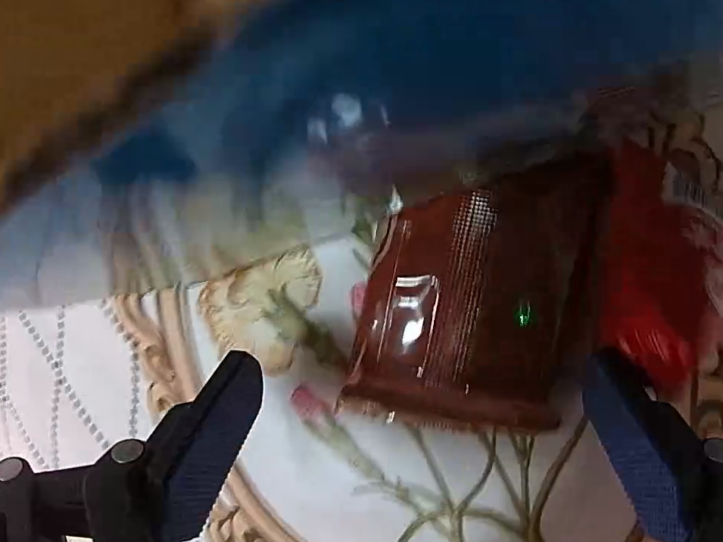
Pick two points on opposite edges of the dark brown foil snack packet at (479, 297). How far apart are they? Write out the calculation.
Physical size: about 6.2 cm
Endpoints: (452, 428), (505, 177)
Size in the image = sqrt((505 - 452)^2 + (428 - 177)^2) = 257 px
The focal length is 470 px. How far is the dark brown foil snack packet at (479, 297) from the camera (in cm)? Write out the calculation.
Distance from the camera = focal length * physical size / size in the image = 470 * 6.2 / 257 = 11.3 cm
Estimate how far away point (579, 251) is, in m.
0.11
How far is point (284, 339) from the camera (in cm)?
12.6
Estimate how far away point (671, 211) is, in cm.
10.1
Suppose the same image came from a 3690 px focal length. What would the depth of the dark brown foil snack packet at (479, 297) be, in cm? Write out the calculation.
Distance from the camera = focal length * physical size / size in the image = 3690 * 6.2 / 257 = 89.0 cm
